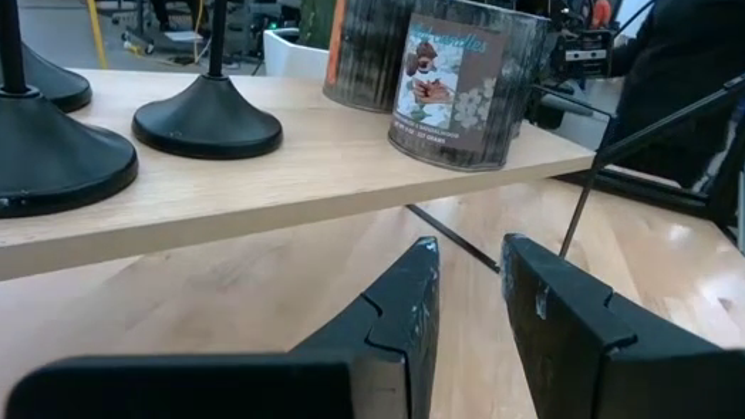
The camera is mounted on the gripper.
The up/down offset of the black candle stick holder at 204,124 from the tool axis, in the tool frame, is 0.3 cm up.
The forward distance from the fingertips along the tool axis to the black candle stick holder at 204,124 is 11.0 cm.
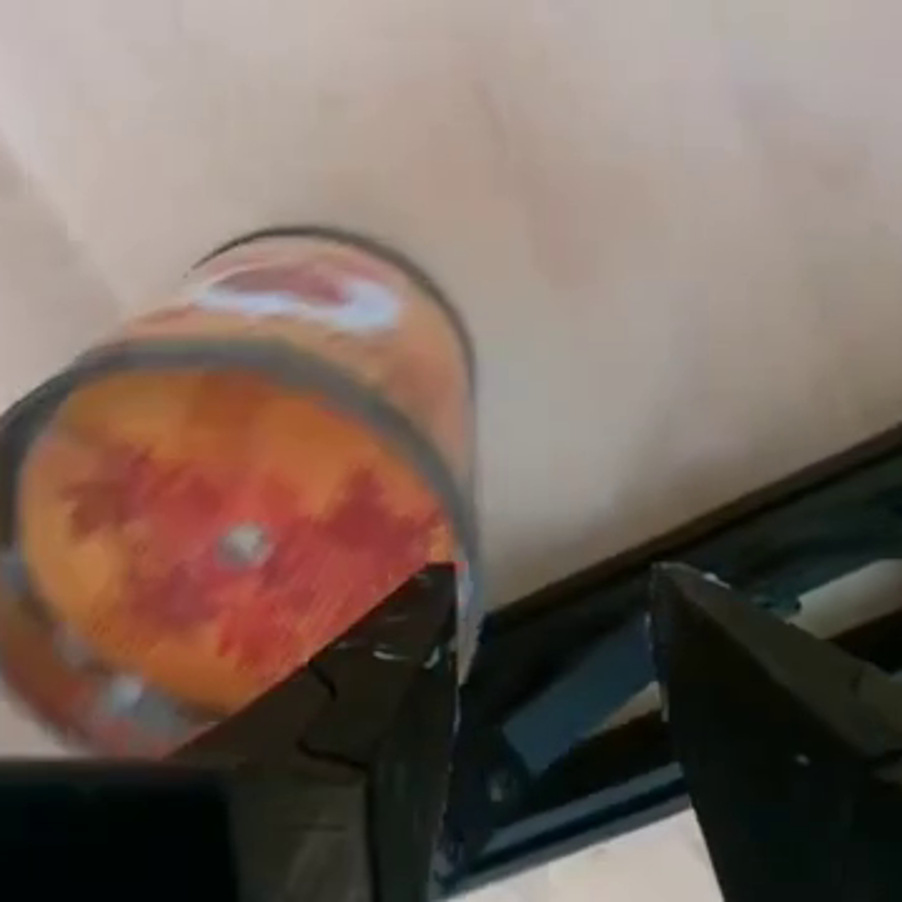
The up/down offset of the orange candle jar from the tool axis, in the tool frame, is 0.5 cm up.
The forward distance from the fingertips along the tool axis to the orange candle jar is 2.5 cm.
